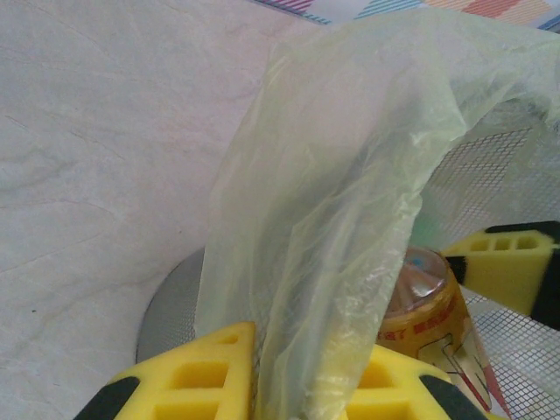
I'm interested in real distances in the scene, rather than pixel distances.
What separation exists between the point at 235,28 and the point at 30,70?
241 mm

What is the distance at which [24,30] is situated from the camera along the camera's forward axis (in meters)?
0.307

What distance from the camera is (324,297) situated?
6.6 cm

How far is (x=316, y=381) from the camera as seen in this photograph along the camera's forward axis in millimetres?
60

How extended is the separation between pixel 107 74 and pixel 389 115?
1.115 feet

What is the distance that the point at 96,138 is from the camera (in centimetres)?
31.9

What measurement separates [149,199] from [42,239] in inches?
3.67

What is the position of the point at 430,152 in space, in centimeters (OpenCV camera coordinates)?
(3.2, -1.2, 7.1)

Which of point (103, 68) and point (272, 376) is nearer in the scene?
point (272, 376)

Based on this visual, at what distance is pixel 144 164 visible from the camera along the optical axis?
337mm

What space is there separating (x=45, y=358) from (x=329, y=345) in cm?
28.9

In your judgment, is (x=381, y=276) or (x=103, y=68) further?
(x=103, y=68)

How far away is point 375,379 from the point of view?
0.222 feet

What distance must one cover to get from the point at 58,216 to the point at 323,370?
299 mm

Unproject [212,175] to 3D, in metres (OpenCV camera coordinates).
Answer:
(-0.068, -0.039, 0.372)

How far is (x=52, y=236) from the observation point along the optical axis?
283 millimetres

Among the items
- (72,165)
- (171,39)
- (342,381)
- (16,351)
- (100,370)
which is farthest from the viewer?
(171,39)

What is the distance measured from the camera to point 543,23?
2.181 feet

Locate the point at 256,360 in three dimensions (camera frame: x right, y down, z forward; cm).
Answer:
(-0.4, 3.2, 7.3)

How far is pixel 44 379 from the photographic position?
0.259 metres

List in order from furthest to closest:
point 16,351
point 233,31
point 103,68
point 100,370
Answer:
point 233,31 → point 103,68 → point 100,370 → point 16,351

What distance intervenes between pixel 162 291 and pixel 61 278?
8.2 centimetres
